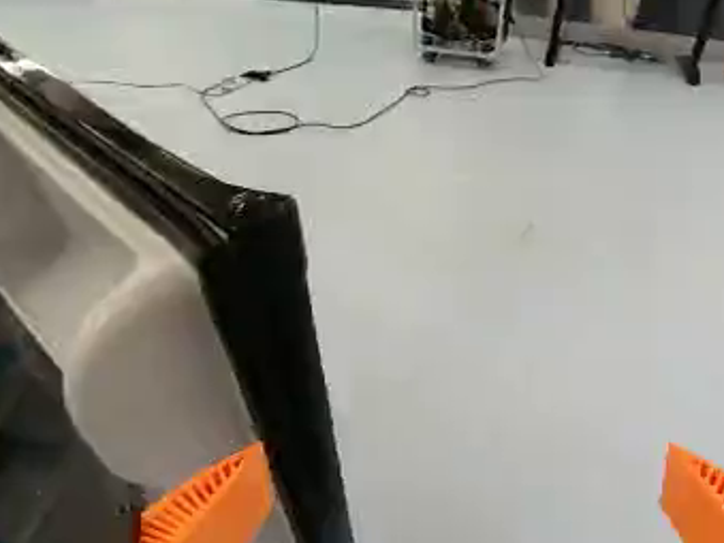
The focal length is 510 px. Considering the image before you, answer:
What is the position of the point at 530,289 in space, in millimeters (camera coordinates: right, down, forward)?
(493, 50, 1446)

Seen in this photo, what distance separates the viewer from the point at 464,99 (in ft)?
8.763

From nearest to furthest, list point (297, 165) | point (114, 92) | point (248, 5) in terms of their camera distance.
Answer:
point (297, 165), point (114, 92), point (248, 5)

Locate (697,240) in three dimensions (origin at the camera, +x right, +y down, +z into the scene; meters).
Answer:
(1.163, -0.120, 1.622)

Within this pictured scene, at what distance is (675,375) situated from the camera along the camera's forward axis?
114.8 centimetres

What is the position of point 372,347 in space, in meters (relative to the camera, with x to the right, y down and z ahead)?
(0.028, 0.189, 1.271)

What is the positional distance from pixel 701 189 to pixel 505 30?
5.697 ft

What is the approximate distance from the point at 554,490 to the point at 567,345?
44.2cm

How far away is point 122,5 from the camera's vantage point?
4.041 m

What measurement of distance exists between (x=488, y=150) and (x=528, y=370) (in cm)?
127.7

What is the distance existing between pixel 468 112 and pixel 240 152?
1088 millimetres

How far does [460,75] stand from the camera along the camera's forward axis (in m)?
2.955

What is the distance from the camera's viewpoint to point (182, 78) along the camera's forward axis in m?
2.897

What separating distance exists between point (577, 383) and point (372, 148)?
1.404 meters

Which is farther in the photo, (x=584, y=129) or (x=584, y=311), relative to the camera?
(x=584, y=129)

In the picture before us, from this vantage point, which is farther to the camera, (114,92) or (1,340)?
(114,92)

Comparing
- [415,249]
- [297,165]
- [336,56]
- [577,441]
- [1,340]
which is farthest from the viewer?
[336,56]

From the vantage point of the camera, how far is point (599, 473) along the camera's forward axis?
3.086ft

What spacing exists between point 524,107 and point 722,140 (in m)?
0.982

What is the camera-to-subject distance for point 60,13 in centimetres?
386.6

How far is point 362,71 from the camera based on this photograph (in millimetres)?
2988

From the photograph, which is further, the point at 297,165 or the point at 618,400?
the point at 297,165

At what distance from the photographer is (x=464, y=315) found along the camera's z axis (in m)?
1.363
